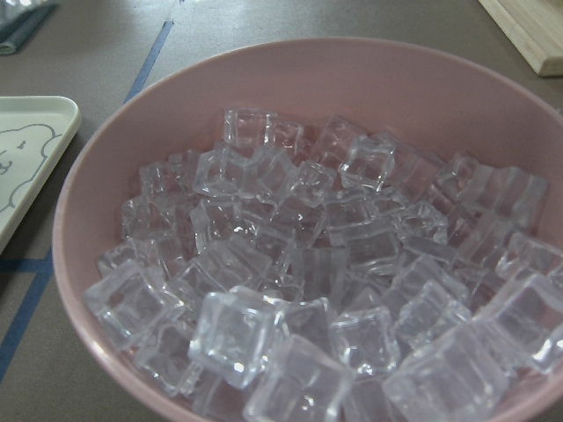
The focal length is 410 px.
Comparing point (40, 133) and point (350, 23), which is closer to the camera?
point (40, 133)

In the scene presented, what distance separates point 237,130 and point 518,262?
15.1 cm

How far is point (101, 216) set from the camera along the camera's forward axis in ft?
0.575

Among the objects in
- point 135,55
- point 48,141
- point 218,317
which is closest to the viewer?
point 218,317

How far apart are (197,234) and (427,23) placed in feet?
1.167

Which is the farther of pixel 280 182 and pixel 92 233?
pixel 280 182

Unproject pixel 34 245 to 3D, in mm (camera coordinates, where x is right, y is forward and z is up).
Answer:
(-157, 259, -20)

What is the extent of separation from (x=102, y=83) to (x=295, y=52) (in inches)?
9.31

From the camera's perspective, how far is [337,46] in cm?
21.8

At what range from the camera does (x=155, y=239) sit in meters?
0.188

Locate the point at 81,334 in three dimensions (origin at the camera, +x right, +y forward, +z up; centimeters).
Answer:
(-6.0, 12.2, -3.6)

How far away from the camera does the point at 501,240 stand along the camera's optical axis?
179mm

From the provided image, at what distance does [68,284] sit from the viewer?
133 mm

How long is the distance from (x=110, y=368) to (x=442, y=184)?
0.567 feet

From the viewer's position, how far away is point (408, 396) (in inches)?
5.06

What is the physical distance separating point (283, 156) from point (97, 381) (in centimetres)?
14.9

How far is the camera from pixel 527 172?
0.183m

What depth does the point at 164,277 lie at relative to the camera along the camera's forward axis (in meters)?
0.172

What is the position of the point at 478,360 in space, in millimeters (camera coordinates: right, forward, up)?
(62, 129, -47)

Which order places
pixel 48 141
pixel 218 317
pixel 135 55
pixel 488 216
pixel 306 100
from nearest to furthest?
pixel 218 317
pixel 488 216
pixel 306 100
pixel 48 141
pixel 135 55

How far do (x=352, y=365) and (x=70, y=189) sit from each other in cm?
12.4

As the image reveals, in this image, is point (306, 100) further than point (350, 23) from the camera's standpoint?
No

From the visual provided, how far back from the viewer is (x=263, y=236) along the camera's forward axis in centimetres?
21.2
